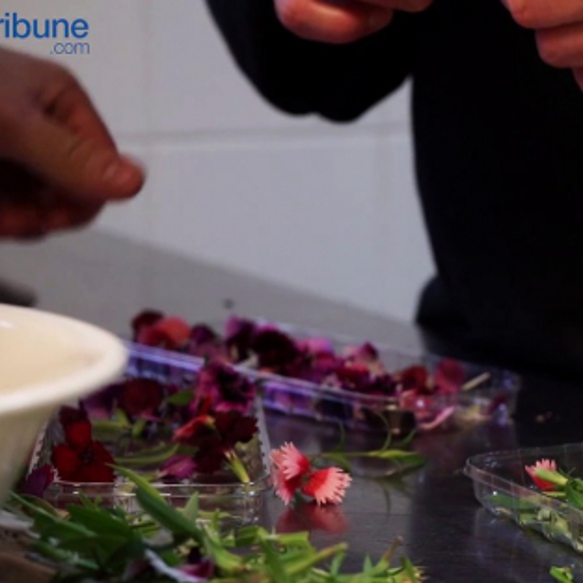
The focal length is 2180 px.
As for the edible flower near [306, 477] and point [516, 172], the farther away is point [516, 172].
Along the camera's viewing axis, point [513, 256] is 118 centimeters out.
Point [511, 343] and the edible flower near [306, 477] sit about 38 centimeters from each other.
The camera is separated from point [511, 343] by 119 centimeters.
